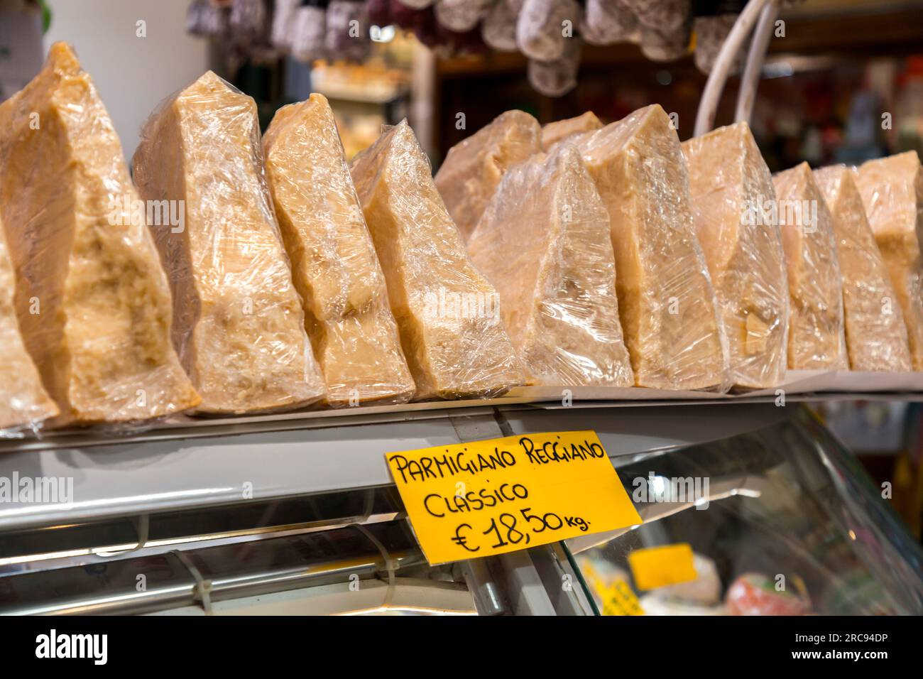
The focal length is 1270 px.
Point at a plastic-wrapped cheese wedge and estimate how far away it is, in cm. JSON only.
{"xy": [225, 254], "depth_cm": 72.8}
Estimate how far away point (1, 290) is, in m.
0.662
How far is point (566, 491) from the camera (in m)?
0.789
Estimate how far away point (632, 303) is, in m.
0.851
